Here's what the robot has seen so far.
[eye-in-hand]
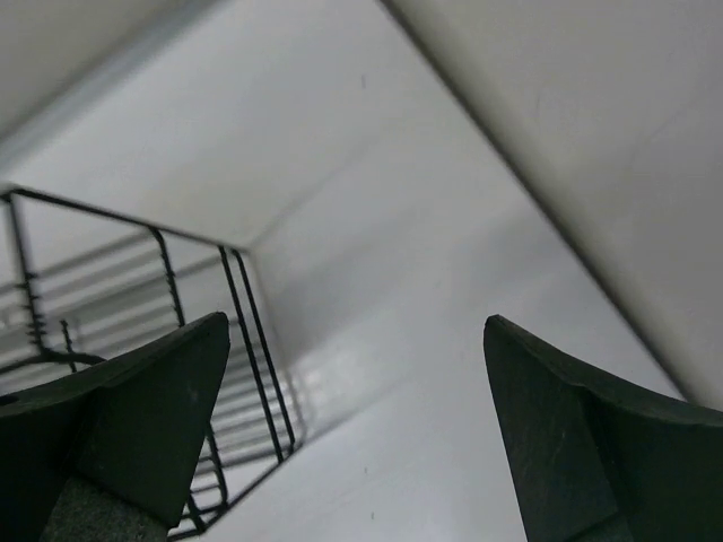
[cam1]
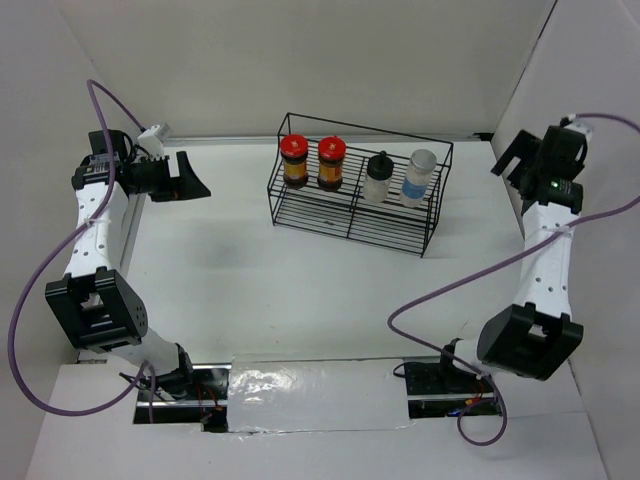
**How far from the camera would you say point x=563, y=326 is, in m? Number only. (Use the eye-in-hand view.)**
0.386

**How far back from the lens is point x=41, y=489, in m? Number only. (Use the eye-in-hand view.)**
0.067

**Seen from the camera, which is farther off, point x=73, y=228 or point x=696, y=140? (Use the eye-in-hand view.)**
point x=73, y=228

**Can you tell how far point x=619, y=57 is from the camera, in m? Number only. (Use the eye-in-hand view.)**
0.396

